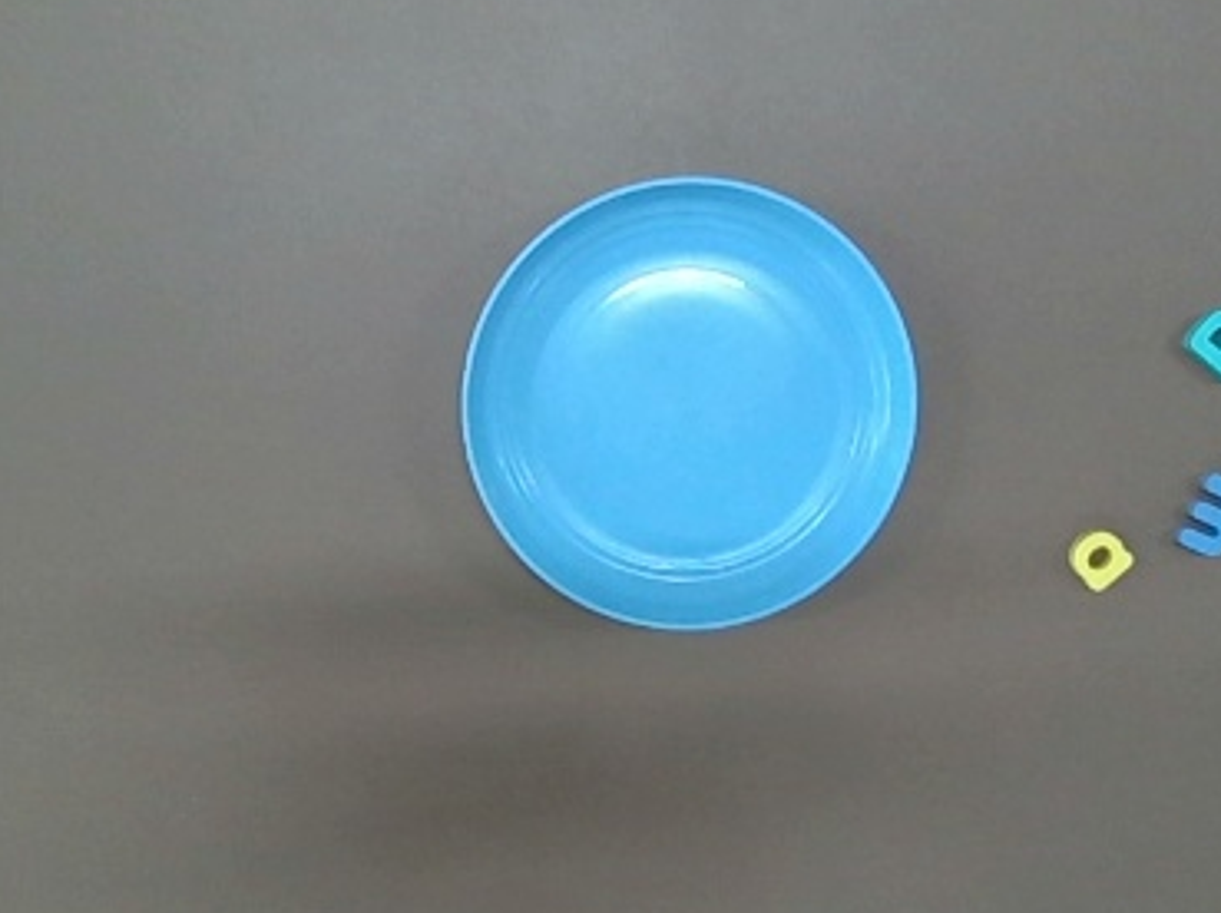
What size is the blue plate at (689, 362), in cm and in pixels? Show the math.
Actual span ≈ 19.5 cm
Edge pixels: (464, 403), (914, 403)
Span in pixels = 914 - 464 = 450 px
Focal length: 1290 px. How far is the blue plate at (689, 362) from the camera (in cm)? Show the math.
Depth = focal length * actual span / span in pixels = 1290 * 19.5 / 450 = 55.9 cm
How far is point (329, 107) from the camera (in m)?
0.556
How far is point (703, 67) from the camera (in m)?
0.557
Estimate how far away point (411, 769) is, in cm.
60.6
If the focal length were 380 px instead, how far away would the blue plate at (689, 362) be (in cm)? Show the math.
Depth = focal length * actual span / span in pixels = 380 * 19.5 / 450 = 16.5 cm
